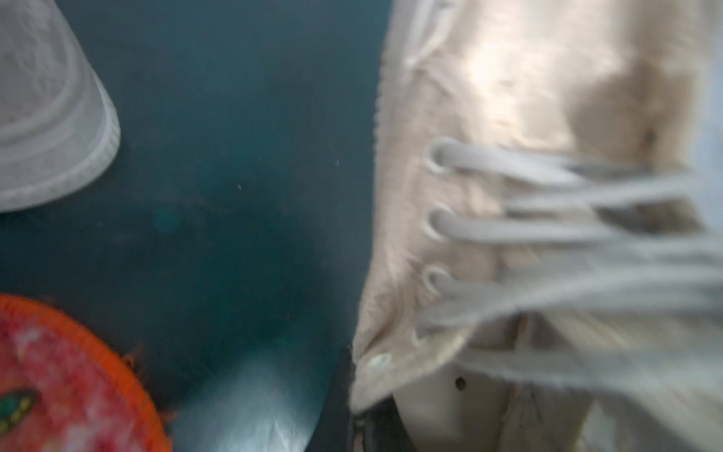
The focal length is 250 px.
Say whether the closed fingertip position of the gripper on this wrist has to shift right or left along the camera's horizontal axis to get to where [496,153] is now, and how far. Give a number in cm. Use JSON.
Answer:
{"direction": "right", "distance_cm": 2.8}

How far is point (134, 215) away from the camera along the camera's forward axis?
123 millimetres

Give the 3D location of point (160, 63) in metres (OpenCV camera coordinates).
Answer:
(-0.115, -0.086, 0.146)

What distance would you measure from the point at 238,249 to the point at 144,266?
41 mm

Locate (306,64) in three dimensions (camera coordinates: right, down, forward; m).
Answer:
(-0.042, -0.117, 0.201)

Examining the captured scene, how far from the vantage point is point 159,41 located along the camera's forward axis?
148 mm

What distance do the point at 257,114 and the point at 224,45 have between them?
0.159 ft

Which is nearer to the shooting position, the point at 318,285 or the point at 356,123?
the point at 318,285

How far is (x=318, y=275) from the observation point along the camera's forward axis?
16.4 cm

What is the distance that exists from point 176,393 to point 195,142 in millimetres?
120

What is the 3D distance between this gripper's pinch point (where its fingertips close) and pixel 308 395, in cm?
7.0

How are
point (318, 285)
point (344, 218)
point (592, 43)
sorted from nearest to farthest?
point (592, 43)
point (318, 285)
point (344, 218)

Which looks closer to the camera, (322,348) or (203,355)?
(203,355)

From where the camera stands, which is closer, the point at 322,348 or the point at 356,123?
the point at 322,348

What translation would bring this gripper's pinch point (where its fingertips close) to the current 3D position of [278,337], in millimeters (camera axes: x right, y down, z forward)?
(-46, 10, 48)

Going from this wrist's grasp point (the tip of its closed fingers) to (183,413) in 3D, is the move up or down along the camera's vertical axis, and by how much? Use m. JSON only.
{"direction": "down", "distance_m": 0.031}

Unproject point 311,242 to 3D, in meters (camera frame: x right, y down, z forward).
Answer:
(-0.032, 0.012, 0.167)

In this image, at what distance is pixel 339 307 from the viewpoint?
0.166 m

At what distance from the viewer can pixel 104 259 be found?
114mm

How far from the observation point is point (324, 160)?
188 millimetres

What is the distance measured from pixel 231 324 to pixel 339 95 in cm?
17.6

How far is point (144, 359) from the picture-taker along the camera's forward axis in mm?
113

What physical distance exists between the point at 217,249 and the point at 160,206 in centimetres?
3.4

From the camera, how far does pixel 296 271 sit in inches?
6.19

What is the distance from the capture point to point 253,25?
0.184 metres

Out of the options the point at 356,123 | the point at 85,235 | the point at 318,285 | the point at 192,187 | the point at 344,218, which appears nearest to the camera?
the point at 85,235

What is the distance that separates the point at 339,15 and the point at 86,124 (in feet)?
0.705
